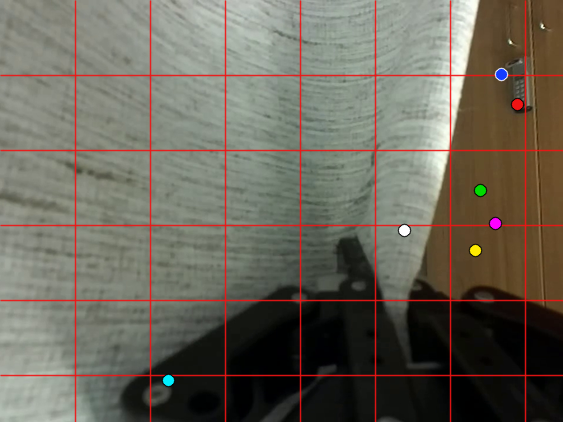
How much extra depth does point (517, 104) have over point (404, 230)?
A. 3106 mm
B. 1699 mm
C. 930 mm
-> C.
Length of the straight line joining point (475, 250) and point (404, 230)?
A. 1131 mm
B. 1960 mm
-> A.
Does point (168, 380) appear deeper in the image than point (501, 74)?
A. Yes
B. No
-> B.
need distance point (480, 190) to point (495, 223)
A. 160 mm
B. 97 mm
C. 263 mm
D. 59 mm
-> B.
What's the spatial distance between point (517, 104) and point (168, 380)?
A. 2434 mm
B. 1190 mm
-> B.
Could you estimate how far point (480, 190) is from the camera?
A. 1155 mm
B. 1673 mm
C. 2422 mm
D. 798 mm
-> A.
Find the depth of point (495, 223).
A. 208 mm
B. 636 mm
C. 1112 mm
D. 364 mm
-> C.
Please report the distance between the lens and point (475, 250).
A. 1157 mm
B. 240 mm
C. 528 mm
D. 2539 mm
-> A.
